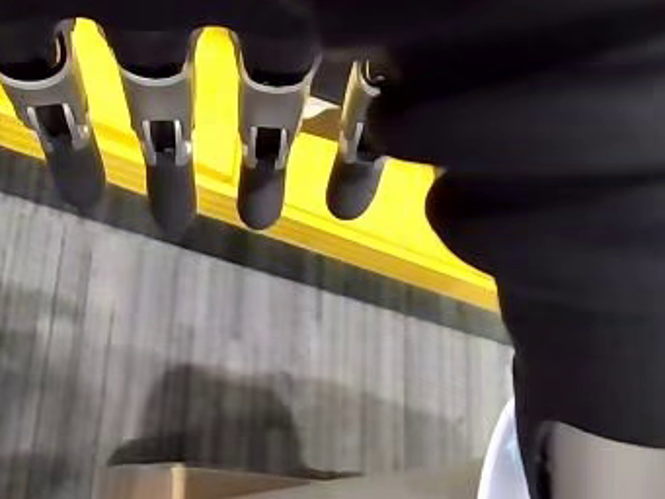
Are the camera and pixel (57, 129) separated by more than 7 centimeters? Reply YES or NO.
YES
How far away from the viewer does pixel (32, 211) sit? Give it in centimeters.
Approximately 57.4 centimeters
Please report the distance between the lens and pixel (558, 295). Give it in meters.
Approximately 0.069 meters
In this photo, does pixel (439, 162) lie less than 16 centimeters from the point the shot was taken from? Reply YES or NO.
YES
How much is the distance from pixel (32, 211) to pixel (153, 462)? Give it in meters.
Approximately 0.279 meters
